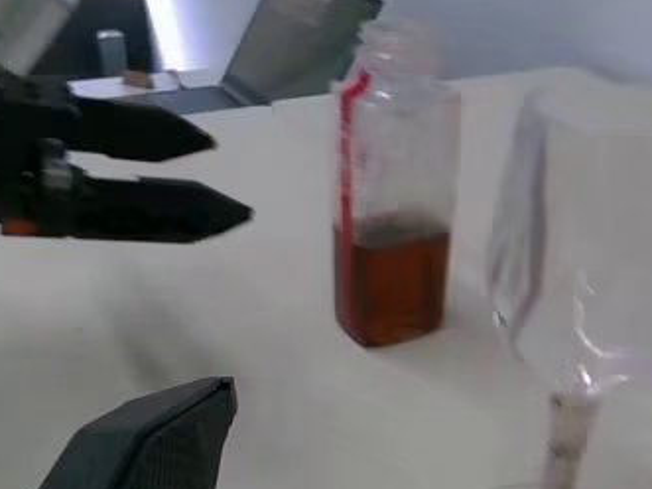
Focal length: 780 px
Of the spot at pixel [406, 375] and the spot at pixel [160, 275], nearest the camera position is the spot at pixel [406, 375].
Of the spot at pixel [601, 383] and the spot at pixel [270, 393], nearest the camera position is the spot at pixel [601, 383].
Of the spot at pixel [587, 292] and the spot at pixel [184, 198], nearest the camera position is the spot at pixel [587, 292].
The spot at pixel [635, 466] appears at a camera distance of 31.3 centimetres.
